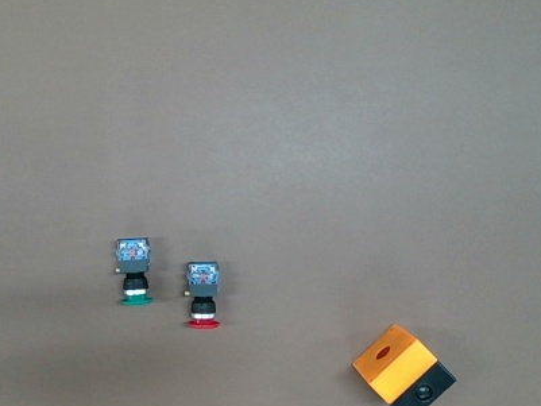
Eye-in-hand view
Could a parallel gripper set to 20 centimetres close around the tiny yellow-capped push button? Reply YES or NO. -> YES
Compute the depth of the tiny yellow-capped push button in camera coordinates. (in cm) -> ~55.8 centimetres
